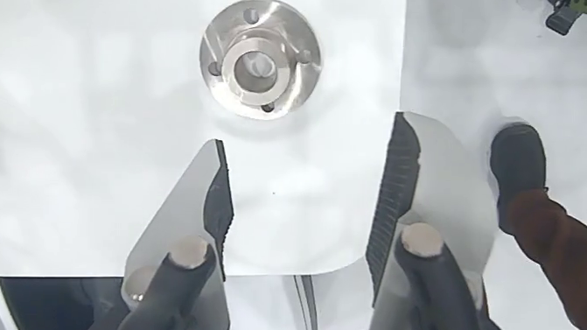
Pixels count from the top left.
- Suppose the round metal flange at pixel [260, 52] is moved to where the black shoe now sits. Which way does it go in the image, left or right?
- Right.
- Would 'it's to the right of the round metal flange' be a correct hint for locating the black shoe in this photo?
- Yes.
- Moving straight from the camera at a steady speed, which of the black shoe or the round metal flange would be reached sooner?
- The round metal flange.
- If this photo were turned upside down, which would then appear higher in it: the round metal flange or the black shoe?
- The black shoe.
- A list sorted from nearest to farthest from the camera puts the black shoe before the round metal flange. Is that order wrong or correct?
- Wrong.
